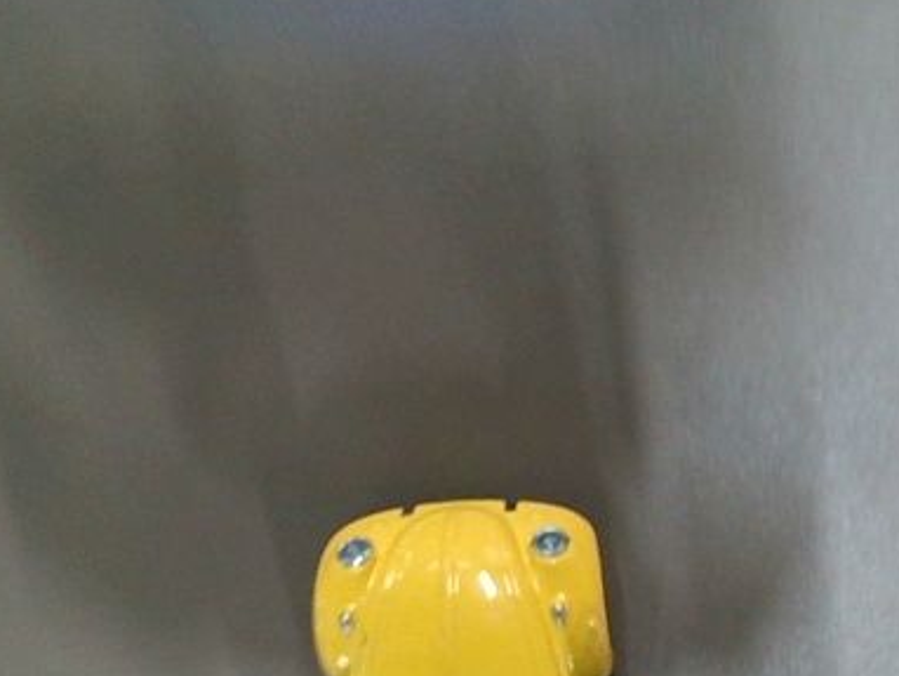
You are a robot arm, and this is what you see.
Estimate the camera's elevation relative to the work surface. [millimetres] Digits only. 150
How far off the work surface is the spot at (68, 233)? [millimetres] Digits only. 0
